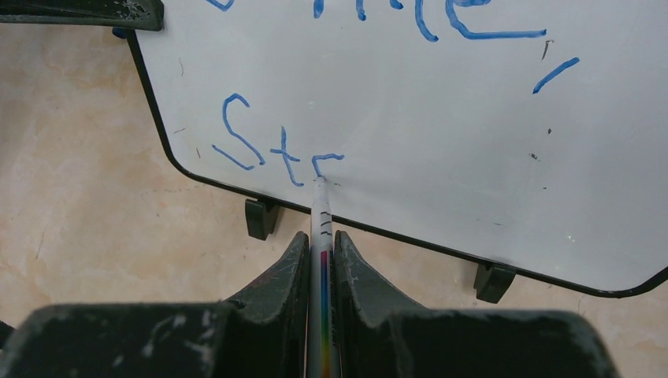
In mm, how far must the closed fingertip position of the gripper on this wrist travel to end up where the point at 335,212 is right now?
76

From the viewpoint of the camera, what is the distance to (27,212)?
0.875 feet

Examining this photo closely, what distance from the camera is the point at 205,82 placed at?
0.187 metres

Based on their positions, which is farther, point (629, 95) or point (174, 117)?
point (174, 117)

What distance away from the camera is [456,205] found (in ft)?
0.628

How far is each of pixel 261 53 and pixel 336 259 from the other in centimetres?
11.2

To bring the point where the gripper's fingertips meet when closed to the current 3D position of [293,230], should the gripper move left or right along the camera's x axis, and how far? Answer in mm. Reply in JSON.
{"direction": "left", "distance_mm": 26}

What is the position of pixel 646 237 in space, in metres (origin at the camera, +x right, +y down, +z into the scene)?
(0.156, 0.023, 0.169)

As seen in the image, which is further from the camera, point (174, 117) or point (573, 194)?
point (174, 117)

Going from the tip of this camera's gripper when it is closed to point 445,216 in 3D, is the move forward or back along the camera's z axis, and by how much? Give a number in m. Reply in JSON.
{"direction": "forward", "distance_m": 0.050}

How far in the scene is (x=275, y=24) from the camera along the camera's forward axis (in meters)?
0.153

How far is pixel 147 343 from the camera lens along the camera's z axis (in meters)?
0.031

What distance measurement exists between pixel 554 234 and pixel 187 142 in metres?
0.227

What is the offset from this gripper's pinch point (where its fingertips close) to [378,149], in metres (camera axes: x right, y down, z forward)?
(0.027, -0.043, 0.034)

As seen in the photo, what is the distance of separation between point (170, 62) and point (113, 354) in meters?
0.189

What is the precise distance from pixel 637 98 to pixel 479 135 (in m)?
0.058

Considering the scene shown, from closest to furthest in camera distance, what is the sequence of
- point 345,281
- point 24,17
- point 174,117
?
point 345,281 → point 24,17 → point 174,117

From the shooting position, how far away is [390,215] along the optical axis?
0.211 m

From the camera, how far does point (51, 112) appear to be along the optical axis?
282mm

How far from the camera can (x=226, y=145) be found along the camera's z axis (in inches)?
8.44

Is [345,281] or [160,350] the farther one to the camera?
[345,281]

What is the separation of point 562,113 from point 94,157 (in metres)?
0.317

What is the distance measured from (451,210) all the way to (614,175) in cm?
7.5

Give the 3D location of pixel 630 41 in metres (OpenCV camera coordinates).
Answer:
(0.105, -0.053, 0.120)

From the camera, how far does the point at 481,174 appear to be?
0.569 ft

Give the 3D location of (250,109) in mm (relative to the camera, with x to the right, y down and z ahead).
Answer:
(-47, -46, 190)

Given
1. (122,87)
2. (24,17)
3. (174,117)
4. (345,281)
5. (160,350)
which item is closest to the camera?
(160,350)
